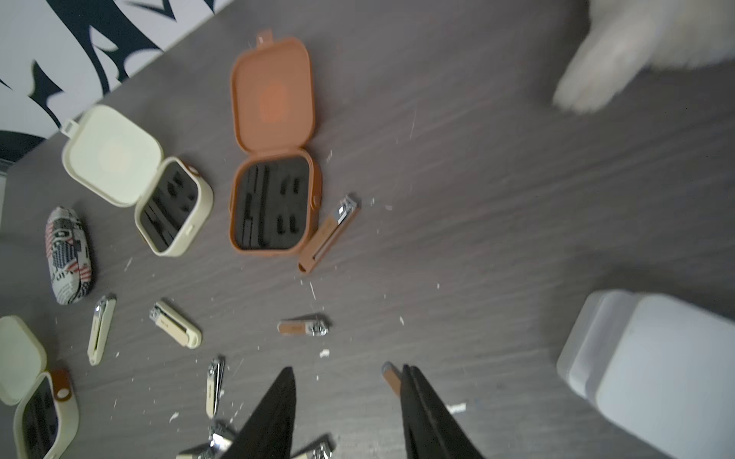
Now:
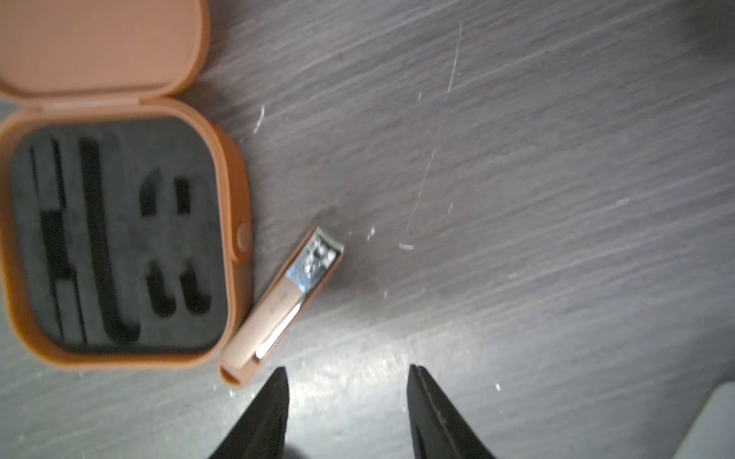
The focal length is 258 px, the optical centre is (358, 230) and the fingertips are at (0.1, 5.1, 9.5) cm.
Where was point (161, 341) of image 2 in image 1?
[277, 245]
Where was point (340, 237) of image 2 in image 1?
[355, 199]
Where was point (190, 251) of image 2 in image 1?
[294, 208]
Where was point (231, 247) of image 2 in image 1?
[310, 203]
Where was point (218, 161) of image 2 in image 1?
[311, 169]
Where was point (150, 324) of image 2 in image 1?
[275, 238]
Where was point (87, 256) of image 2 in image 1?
[258, 210]
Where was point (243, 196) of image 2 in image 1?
[318, 185]
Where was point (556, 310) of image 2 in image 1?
[471, 241]
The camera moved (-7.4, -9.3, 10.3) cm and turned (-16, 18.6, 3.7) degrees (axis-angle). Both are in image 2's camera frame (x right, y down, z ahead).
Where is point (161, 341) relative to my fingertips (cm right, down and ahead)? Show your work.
Match in image 1: (277, 245)
Lens distortion: small
Corrected for the turn = (277, 245) rotated by (16, -18.6, -3.7) degrees = (165, 177)
Shift in y = 177 − 341 = -164 px
Pixels from centre = 177 − 230 = -53 px
Depth = (focal length × move down − pixels from centre × move ahead) ÷ shift = (258 × (-9.3) − (-53) × 10.3) ÷ (-164) = (-2399.4 − (-545.9)) ÷ (-164) = -1853.5 ÷ (-164) = 11.3 cm
Right of the camera ≈ -8.6 cm
Down from the camera ≈ 4.6 cm
From the fingertips = (right, down, depth) − fingertips = (-8.6, 4.6, 11.3) − (0.1, 5.1, 9.5) = (-8.7, -0.5, 1.8) cm
Would closing now pinch that exact spot? no
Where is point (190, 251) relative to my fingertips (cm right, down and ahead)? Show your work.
Match in image 1: (294, 208)
Lens distortion: small
Corrected for the turn = (294, 208) rotated by (16, -18.6, -3.7) degrees = (180, 129)
Shift in y = 129 − 251 = -122 px
Pixels from centre = 129 − 230 = -101 px
Depth = (focal length × move down − pixels from centre × move ahead) ÷ shift = (258 × (-9.3) − (-101) × 10.3) ÷ (-122) = (-2399.4 − (-1040.3)) ÷ (-122) = -1359.1 ÷ (-122) = 11.1 cm
Right of the camera = (x − centre x) × depth ÷ focal length = (190 − 358) × 11.1 ÷ 258 = -7.2 cm
Down from the camera = (y − centre y) × depth ÷ focal length = (251 − 230) × 11.1 ÷ 258 = 0.9 cm
From the fingertips = (right, down, depth) − fingertips = (-7.2, 0.9, 11.1) − (0.1, 5.1, 9.5) = (-7.3, -4.2, 1.6) cm
Would closing now pinch that exact spot? no
